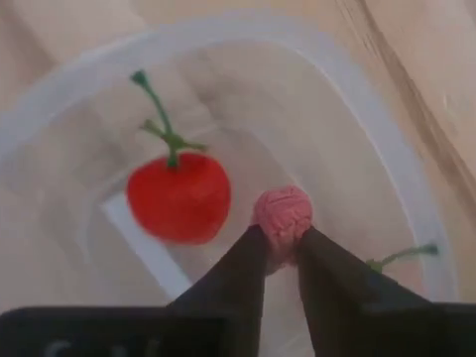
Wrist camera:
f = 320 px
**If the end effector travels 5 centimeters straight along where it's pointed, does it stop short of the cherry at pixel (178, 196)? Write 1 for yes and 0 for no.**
0

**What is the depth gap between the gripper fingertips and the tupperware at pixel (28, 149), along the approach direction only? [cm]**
4.7 centimeters.

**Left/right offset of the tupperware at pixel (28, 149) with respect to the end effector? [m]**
Left: 0.113 meters.

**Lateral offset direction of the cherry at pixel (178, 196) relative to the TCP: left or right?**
Left.

